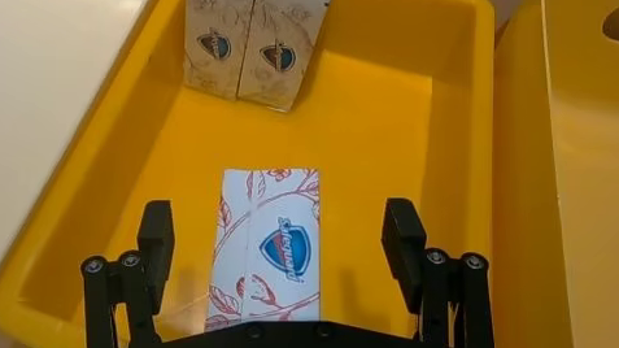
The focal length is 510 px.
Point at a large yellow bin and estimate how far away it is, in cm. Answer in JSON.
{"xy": [578, 56], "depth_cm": 30.5}
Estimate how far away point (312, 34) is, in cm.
25.8
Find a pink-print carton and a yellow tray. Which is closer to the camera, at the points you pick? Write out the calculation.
Pink-print carton: pixel (266, 249), depth: about 16.4 cm
Yellow tray: pixel (391, 114), depth: about 32.6 cm
Depths: 16.4 < 32.6
Closer to the camera: pink-print carton
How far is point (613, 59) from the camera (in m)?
0.301
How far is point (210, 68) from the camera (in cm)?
30.1
